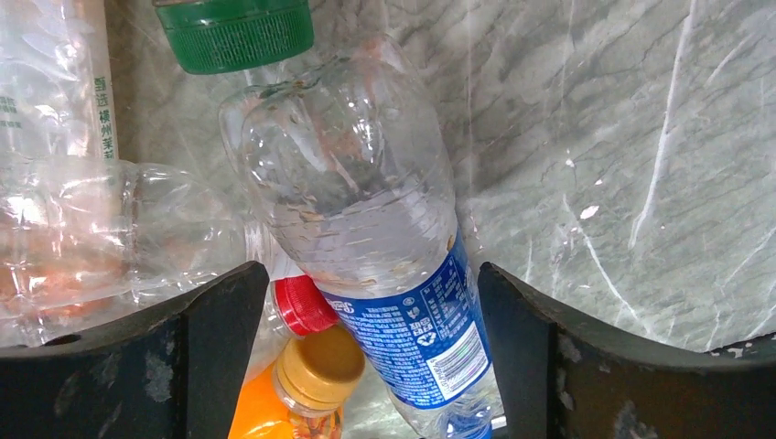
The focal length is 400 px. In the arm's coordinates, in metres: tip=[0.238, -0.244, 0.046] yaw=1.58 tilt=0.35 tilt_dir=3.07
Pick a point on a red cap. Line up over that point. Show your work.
Red cap: pixel (303, 305)
Going straight down, the gripper lands at: (370, 268)
Offset right in the image ≈ -0.030 m
Offset up in the image ≈ -0.029 m
Image right, in the arm's axes = (cos(yaw), sin(yaw)) = (cos(1.58), sin(1.58)) = (-0.009, 1.000)
Image up, in the arm's axes = (-sin(yaw), cos(yaw)) = (-1.000, -0.009)
Move = offset right × image right + offset up × image up = -0.030 × (-0.009, 1.000) + (-0.029) × (-1.000, -0.009) = (0.029, -0.030) m
New position = tip + move = (0.238, -0.244) + (0.029, -0.030) = (0.267, -0.274) m
Length of the move = √(0.029² + (-0.030)²) = 0.042 m
Lined up before moving (within 0.02 m)? 0.042 ≥ 0.02, so no
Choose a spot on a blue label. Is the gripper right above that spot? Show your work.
Blue label: pixel (414, 331)
Going straight down, the gripper lands at: (370, 268)
Offset right in the image ≈ 0.015 m
Offset up in the image ≈ -0.012 m
Image right, in the arm's axes = (cos(yaw), sin(yaw)) = (cos(1.58), sin(1.58)) = (-0.009, 1.000)
Image up, in the arm's axes = (-sin(yaw), cos(yaw)) = (-1.000, -0.009)
Move = offset right × image right + offset up × image up = 0.015 × (-0.009, 1.000) + (-0.012) × (-1.000, -0.009) = (0.012, 0.015) m
New position = tip + move = (0.238, -0.244) + (0.012, 0.015) = (0.250, -0.229) m
Length of the move = √(0.012² + 0.015²) = 0.019 m
Lined up (within 0.02 m)? 0.019 < 0.02, so yes
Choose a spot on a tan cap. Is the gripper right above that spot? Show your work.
Tan cap: pixel (315, 367)
Going straight down, the gripper lands at: (370, 268)
Offset right in the image ≈ -0.027 m
Offset up in the image ≈ -0.057 m
Image right, in the arm's axes = (cos(yaw), sin(yaw)) = (cos(1.58), sin(1.58)) = (-0.009, 1.000)
Image up, in the arm's axes = (-sin(yaw), cos(yaw)) = (-1.000, -0.009)
Move = offset right × image right + offset up × image up = -0.027 × (-0.009, 1.000) + (-0.057) × (-1.000, -0.009) = (0.057, -0.026) m
New position = tip + move = (0.238, -0.244) + (0.057, -0.026) = (0.295, -0.270) m
Length of the move = √(0.057² + (-0.026)²) = 0.063 m
Lined up (within 0.02 m)? 0.063 ≥ 0.02, so no
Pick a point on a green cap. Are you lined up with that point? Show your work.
Green cap: pixel (237, 31)
Going straight down, the gripper lands at: (370, 268)
Offset right in the image ≈ -0.033 m
Offset up in the image ≈ 0.082 m
Image right, in the arm's axes = (cos(yaw), sin(yaw)) = (cos(1.58), sin(1.58)) = (-0.009, 1.000)
Image up, in the arm's axes = (-sin(yaw), cos(yaw)) = (-1.000, -0.009)
Move = offset right × image right + offset up × image up = -0.033 × (-0.009, 1.000) + 0.082 × (-1.000, -0.009) = (-0.082, -0.034) m
New position = tip + move = (0.238, -0.244) + (-0.082, -0.034) = (0.156, -0.278) m
Length of the move = √((-0.082)² + (-0.034)²) = 0.089 m
Lined up (within 0.02 m)? 0.089 ≥ 0.02, so no
